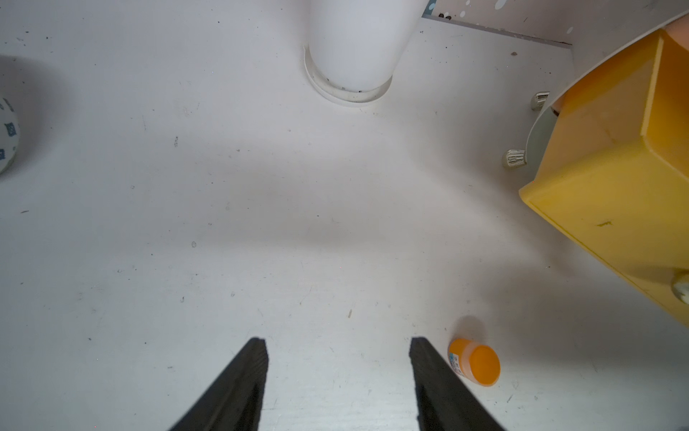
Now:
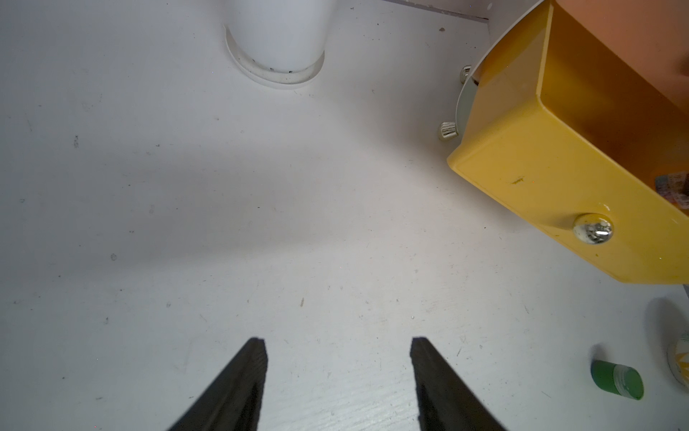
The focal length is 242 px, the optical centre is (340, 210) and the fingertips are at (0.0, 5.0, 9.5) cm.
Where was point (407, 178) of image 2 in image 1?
[465, 204]
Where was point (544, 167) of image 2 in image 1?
[641, 213]
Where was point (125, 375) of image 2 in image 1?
[191, 351]
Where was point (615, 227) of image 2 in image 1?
out of view
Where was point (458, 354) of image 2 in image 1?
[508, 401]
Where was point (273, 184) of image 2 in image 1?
[333, 196]
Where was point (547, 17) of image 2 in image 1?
[655, 50]
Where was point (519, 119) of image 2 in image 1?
[617, 159]
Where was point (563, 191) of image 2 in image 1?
[662, 242]
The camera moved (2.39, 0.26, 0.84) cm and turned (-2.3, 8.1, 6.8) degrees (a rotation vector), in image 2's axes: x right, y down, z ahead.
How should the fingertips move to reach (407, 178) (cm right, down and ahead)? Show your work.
Match in image 1: (465, 204)
Lens distortion: small
Corrected for the turn = (465, 204) rotated by (2.3, -8.1, -6.8) degrees = (423, 183)
Disparity in x = 423 - 407 = 16 px
Pixels from centre = 423 - 340 = 83 px
Depth = (focal length * move right - pixels from centre * move ahead) / disparity = (242 * 2.39 - 83 * 0.84) / 16 = (578.38 - 69.72) / 16 = 508.66 / 16 = 31.8 cm
Right of the camera ~ 8.8 cm
Down from the camera ~ -3.9 cm
From the fingertips = (right, down, depth) - fingertips = (8.8, -3.9, 31.8) - (0.0, 5.0, 9.5) = (8.8, -8.9, 22.3) cm
Is that point where the fingertips would close? no
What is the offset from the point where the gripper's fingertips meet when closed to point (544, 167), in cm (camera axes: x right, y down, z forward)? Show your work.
Match in image 1: (641, 213)
Lens distortion: small
Corrected for the turn = (641, 213) rotated by (2.3, -8.1, -6.8) degrees = (565, 175)
Disparity in x = 565 - 544 = 21 px
Pixels from centre = 565 - 340 = 225 px
Depth = (focal length * move right - pixels from centre * move ahead) / disparity = (242 * 2.39 - 225 * 0.84) / 21 = (578.38 - 189) / 21 = 389.38 / 21 = 18.5 cm
Right of the camera ~ 15.7 cm
Down from the camera ~ -3.1 cm
From the fingertips = (right, down, depth) - fingertips = (15.7, -3.1, 18.5) - (0.0, 5.0, 9.5) = (15.7, -8.1, 9.0) cm
Is that point where the fingertips would close? no
